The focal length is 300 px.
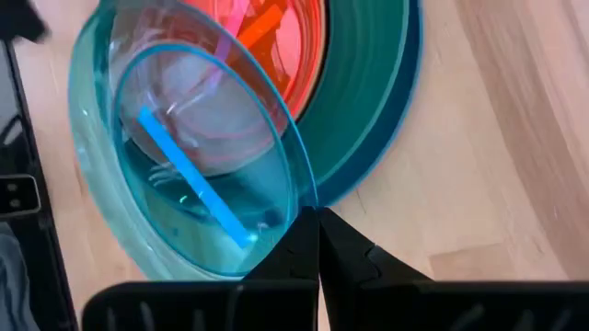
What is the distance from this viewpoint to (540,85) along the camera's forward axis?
0.175 metres

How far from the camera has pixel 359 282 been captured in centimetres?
6.1

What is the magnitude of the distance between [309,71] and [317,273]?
156 mm

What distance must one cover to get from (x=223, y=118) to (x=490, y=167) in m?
0.165

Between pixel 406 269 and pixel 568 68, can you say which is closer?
pixel 406 269

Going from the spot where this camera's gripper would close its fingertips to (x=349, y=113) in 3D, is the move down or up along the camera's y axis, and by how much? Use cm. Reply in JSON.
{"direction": "up", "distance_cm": 5.2}

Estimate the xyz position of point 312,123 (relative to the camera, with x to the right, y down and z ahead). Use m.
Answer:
(0.013, -0.028, 0.195)

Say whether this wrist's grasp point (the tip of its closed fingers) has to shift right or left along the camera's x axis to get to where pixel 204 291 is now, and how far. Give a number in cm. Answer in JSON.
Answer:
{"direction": "left", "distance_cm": 2.1}

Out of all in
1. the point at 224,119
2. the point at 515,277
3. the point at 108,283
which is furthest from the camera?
the point at 108,283

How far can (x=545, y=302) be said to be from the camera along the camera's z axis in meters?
0.035

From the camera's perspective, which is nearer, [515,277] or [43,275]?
[515,277]

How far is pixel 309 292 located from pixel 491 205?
0.195 metres

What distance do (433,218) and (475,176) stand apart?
37 mm

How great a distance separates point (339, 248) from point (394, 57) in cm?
13.9

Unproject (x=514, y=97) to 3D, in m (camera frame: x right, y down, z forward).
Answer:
(0.135, -0.042, 0.179)

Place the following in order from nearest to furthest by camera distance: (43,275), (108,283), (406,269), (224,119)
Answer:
(406,269), (224,119), (108,283), (43,275)

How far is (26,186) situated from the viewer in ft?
1.135

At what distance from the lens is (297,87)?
196 mm

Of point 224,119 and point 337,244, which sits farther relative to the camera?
point 224,119

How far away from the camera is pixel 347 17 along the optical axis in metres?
0.186

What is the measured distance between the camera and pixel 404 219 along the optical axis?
0.204 metres

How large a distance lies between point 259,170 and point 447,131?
0.411 ft

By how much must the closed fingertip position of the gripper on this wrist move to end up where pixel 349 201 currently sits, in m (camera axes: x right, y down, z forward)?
(0.031, 0.007, 0.109)

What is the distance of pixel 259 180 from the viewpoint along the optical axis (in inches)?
6.38

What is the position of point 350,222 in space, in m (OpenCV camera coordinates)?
(0.042, 0.041, 0.218)

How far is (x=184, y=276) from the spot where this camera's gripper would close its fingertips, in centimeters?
9.8

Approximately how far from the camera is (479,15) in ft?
0.606
